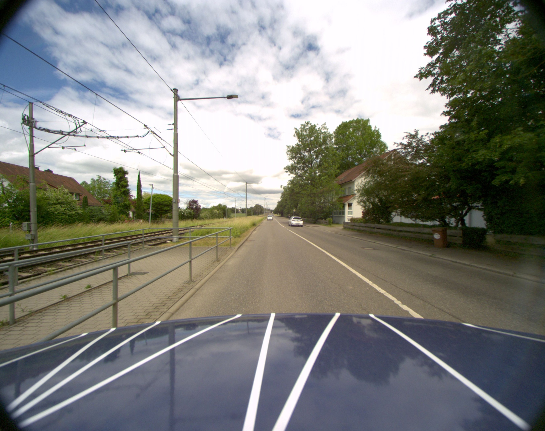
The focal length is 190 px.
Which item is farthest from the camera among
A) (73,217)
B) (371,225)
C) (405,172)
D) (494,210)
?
(73,217)

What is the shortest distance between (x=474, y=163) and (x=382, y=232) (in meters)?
8.51

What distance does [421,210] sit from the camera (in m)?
10.3

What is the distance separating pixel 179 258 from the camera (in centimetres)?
751

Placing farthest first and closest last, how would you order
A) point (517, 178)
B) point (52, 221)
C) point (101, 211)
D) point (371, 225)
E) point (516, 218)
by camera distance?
point (101, 211) > point (52, 221) > point (371, 225) > point (516, 218) > point (517, 178)

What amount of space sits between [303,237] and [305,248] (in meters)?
4.50

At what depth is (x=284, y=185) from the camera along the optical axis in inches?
1472

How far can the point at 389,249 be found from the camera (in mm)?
9709

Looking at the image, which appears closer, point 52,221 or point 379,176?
point 379,176

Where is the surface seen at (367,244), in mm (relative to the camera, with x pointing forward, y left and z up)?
(11207, -5514, -1572)

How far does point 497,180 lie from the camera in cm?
604

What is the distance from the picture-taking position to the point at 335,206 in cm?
3013

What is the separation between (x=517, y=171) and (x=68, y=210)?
31.7 metres

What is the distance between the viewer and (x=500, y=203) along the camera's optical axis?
6791mm

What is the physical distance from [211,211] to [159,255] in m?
62.9

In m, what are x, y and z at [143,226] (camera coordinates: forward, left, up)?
(23.71, 16.13, -1.04)

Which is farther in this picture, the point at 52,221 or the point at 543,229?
the point at 52,221

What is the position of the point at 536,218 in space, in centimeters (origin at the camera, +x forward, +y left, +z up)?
(593, -814, -1)

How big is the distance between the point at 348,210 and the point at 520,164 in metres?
26.8

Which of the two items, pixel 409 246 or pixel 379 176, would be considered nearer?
pixel 409 246

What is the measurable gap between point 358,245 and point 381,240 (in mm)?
2896

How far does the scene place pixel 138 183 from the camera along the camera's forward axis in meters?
31.7

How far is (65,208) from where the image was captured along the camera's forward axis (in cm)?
1965
